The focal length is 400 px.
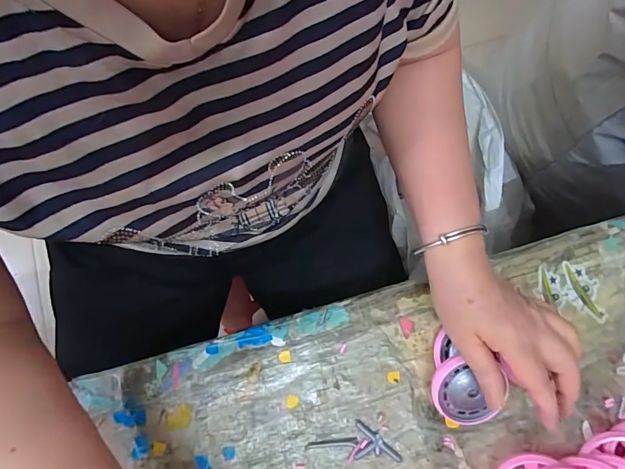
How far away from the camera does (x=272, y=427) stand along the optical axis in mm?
352

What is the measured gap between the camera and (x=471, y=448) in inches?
13.94

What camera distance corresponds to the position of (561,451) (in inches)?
14.02

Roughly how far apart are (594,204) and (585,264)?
0.427 metres

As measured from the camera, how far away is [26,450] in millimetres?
239

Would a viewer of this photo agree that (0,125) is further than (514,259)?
No

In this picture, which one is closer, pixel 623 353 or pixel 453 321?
pixel 453 321

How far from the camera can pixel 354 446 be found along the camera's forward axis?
35.1 centimetres

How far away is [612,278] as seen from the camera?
392mm

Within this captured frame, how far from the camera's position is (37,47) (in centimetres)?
18.6

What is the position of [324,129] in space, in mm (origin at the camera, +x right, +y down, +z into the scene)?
(8, -74, 284)

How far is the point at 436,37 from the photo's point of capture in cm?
30.6

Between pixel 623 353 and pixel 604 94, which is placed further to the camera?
pixel 604 94

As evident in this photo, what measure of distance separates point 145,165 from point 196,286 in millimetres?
276

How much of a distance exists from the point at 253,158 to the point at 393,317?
8.04 inches

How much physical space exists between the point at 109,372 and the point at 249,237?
0.174 m

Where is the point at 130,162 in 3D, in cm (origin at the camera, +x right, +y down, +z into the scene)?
(-11.0, -4.3, 24.0)

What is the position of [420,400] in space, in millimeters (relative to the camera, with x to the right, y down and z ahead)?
(97, 149, 362)

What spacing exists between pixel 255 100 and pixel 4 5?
12.4 centimetres

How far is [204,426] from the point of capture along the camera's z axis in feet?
1.146

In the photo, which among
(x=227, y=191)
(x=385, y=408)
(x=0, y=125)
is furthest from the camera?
(x=385, y=408)

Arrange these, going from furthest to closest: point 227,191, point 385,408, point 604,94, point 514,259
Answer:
point 604,94
point 514,259
point 385,408
point 227,191

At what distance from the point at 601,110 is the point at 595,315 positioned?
0.325 m
